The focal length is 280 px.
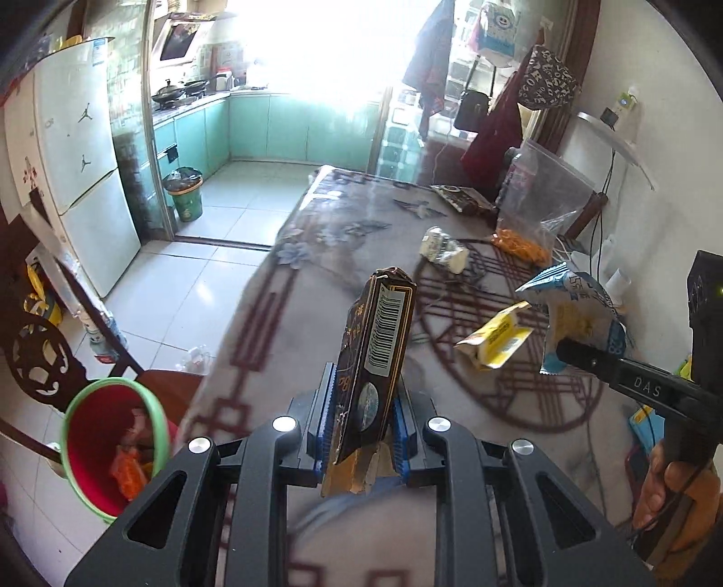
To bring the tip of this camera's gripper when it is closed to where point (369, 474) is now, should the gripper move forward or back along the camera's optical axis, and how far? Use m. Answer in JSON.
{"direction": "back", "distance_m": 0.044}

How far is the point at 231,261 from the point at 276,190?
2.983 feet

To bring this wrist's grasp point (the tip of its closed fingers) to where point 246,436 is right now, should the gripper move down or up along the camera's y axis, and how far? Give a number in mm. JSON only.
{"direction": "down", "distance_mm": 105}

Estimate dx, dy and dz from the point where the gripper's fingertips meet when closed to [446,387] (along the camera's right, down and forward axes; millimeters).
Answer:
(107, 70, 197)

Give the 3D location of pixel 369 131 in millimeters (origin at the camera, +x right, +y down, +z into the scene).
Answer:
(69, -1593, 2216)

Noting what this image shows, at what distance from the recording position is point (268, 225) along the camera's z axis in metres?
1.723

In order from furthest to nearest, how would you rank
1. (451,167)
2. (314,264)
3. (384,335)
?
(451,167) → (314,264) → (384,335)

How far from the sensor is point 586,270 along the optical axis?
599 millimetres

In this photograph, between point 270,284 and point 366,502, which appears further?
point 270,284

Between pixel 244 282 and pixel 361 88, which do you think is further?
pixel 361 88

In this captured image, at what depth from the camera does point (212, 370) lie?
29.4 centimetres

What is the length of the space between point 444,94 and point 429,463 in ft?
3.933

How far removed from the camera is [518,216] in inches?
21.33

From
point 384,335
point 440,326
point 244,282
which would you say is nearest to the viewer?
point 384,335

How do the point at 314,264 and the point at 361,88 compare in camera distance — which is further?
the point at 361,88

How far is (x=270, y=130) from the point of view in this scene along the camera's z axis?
2.205 metres

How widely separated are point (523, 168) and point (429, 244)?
31.7 cm

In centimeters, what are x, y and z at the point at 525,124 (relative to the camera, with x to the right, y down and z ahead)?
(75.1, -82.1, 91.0)

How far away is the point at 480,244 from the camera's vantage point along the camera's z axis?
56.7cm

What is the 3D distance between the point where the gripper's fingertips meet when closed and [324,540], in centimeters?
20.5

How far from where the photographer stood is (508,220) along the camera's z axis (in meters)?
0.552

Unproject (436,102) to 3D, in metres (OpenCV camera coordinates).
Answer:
(0.295, -0.796, 0.855)

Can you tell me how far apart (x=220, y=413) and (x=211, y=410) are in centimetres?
1.1

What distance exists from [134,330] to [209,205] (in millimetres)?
1177

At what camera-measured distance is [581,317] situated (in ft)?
0.520

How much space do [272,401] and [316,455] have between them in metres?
0.235

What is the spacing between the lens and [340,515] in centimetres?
21.2
